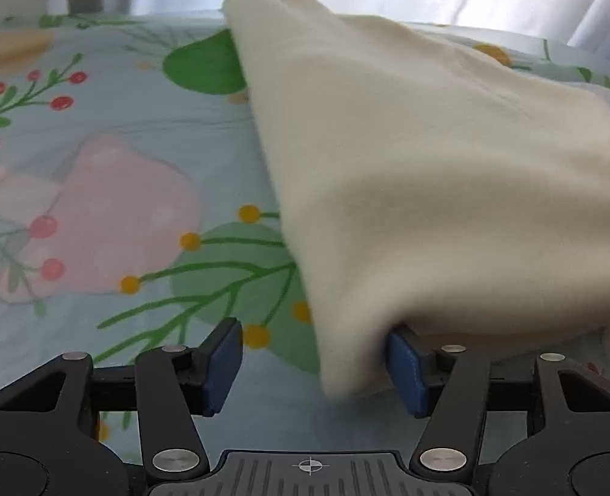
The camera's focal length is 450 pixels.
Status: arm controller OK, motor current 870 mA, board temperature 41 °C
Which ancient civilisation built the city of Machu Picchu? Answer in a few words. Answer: The Inca
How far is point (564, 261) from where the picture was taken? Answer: ~15.4 cm
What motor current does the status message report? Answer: The status message reports a motor current of 870 mA.
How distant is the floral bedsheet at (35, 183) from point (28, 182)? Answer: ~0.4 cm
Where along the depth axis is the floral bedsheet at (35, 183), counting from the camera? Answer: ~19.6 cm
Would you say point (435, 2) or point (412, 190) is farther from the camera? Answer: point (435, 2)
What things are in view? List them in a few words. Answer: Cream cloth, printed bedsheet, black gripper, pale curtain
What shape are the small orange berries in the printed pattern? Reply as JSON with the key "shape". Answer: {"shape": "round"}
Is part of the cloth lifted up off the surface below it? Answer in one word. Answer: Yes
